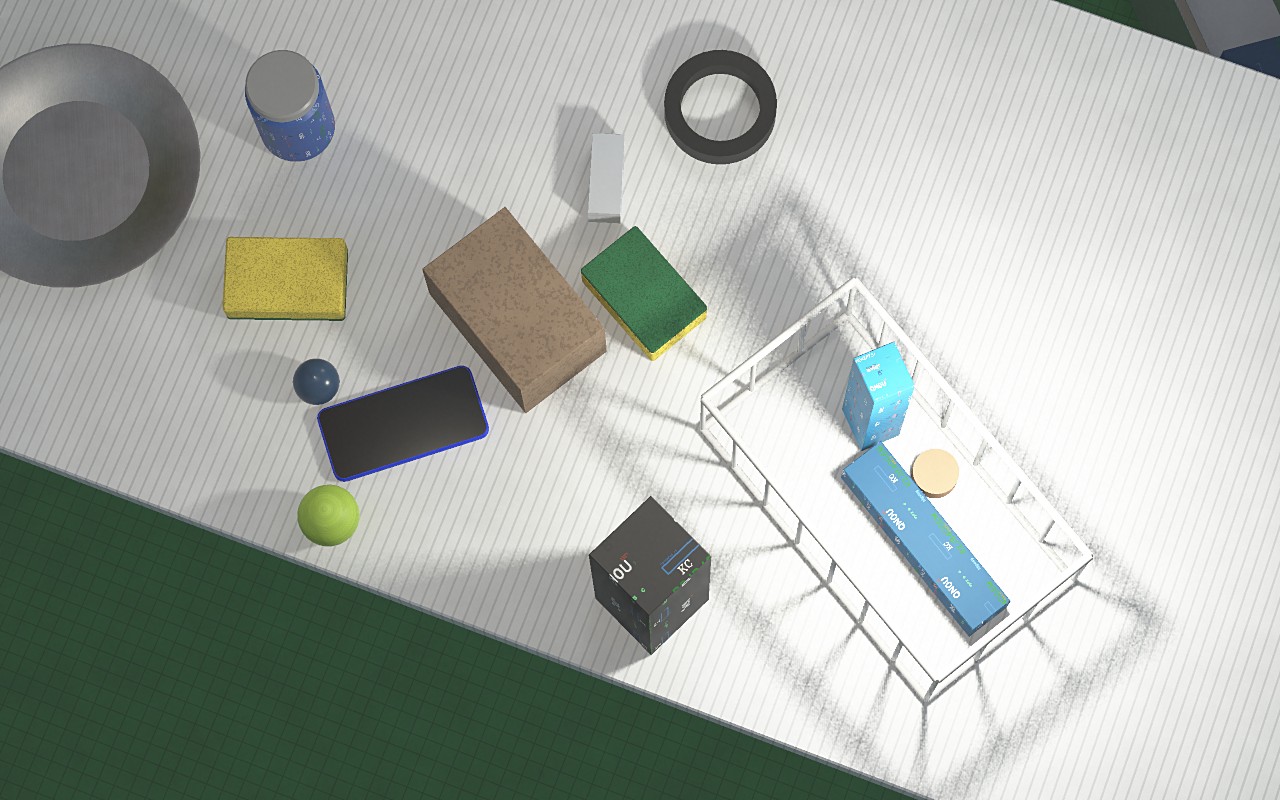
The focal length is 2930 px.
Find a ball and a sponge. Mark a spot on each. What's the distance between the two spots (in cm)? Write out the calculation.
Ball: pixel (328, 515), depth ≈ 264.9 cm
Sponge: pixel (285, 278), depth ≈ 272.9 cm
Difference across the image ≈ 22.3 cm
Depth difference = 272.9 - 264.9 = 8.0 cm
Total distance = √(difference across the image² + depth difference²) = √(22.3² + 8.0²) = 23.7 cm
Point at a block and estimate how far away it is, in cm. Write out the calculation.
Pixel: (606, 178)
Opposite edges: (603, 222), (609, 134)
Size in the image = √((609 - 603)² + (222 - 134)²) = 88 px
Physical size ≈ 8.5 cm
Distance = focal length · physical size / size in the image = 2930 · 8.5 / 88 = 283.0 cm
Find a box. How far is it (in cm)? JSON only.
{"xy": [877, 395], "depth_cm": 253.3}
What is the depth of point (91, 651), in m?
3.333
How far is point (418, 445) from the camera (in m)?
2.712
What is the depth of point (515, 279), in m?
2.670
